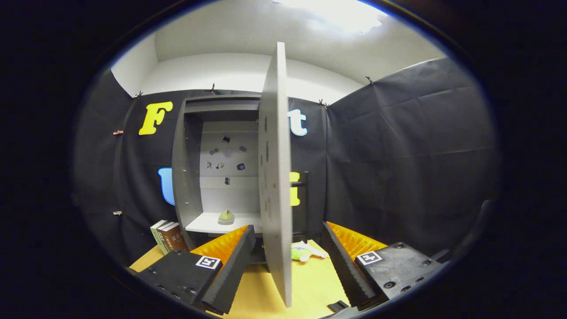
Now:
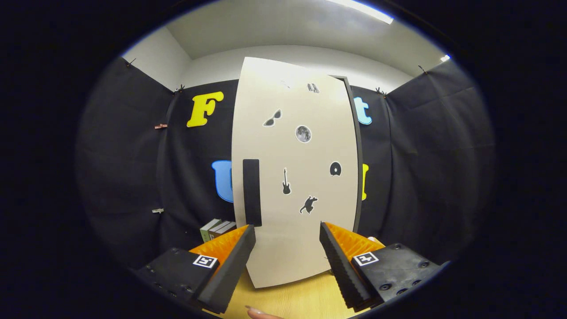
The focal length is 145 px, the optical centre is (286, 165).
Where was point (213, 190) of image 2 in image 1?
[160, 194]
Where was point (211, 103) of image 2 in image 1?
[161, 112]
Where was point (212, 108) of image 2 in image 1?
[161, 117]
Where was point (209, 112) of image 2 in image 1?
[158, 122]
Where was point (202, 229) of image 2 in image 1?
[151, 228]
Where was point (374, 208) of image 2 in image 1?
[312, 214]
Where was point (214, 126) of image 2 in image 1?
[162, 135]
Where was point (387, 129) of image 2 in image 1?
[323, 140]
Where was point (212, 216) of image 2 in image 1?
[160, 218]
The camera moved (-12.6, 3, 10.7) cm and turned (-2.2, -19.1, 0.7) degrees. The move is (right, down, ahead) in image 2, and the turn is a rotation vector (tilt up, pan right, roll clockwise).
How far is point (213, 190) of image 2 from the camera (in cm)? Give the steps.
In image 1: (160, 194)
Lens distortion: too large to triangulate
Estimated depth ≈ 86.3 cm
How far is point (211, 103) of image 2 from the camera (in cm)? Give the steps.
In image 1: (161, 112)
Lens distortion: too large to triangulate
Estimated depth ≈ 90.0 cm
